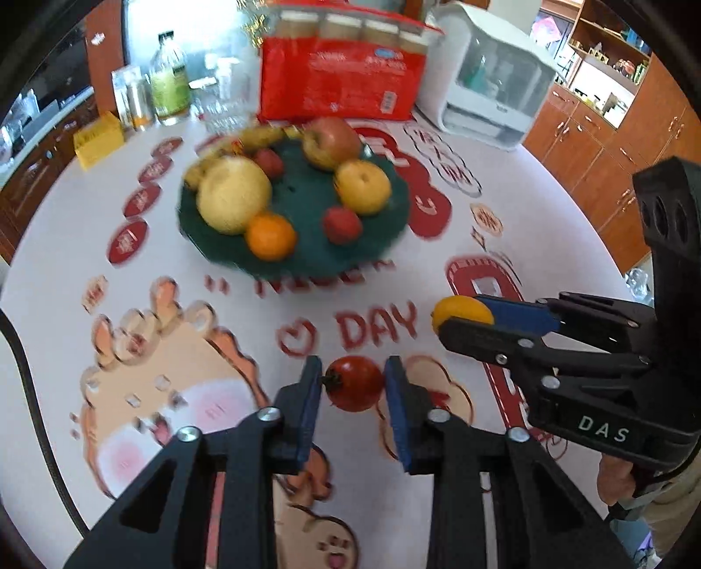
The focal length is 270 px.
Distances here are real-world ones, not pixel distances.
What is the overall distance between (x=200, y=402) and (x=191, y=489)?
12.9cm

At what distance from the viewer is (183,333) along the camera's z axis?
0.18 metres

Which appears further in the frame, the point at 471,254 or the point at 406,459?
the point at 471,254

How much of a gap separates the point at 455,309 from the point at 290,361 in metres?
0.12

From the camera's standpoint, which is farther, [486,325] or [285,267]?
[285,267]

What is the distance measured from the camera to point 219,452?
0.07 m

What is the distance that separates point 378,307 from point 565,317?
0.475 feet

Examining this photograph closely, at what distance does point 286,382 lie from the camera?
0.18m

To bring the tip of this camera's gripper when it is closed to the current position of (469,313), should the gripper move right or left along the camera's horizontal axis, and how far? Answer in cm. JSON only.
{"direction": "right", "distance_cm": 6.7}

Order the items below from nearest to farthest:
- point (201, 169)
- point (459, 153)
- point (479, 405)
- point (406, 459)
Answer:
point (406, 459), point (479, 405), point (201, 169), point (459, 153)

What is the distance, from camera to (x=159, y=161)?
282mm

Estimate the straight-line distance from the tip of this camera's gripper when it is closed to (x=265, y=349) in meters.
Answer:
0.08

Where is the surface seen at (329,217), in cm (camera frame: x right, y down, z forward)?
(-1.7, -6.7, 22.1)

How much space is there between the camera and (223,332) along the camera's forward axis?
0.19 metres

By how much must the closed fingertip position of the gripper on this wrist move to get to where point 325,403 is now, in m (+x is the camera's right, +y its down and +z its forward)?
(-0.016, 0.040, 0.046)

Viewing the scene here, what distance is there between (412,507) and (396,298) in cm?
17.1

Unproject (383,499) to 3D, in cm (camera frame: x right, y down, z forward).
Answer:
(2.4, 13.9, 14.7)

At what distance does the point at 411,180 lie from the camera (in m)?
0.33

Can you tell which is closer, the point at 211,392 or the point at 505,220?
the point at 211,392

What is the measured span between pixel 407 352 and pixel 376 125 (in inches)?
15.72

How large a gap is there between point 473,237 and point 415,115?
36.8 centimetres

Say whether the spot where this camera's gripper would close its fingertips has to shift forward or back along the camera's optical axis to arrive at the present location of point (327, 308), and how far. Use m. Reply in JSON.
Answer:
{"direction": "forward", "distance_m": 0.083}

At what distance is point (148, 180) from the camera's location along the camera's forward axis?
259 millimetres

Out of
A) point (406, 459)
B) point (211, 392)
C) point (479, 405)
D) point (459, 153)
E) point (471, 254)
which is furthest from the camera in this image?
point (459, 153)

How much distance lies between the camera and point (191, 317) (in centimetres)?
18.8

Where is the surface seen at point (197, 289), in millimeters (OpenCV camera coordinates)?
(-127, -6, 201)

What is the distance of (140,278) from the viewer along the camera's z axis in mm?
194
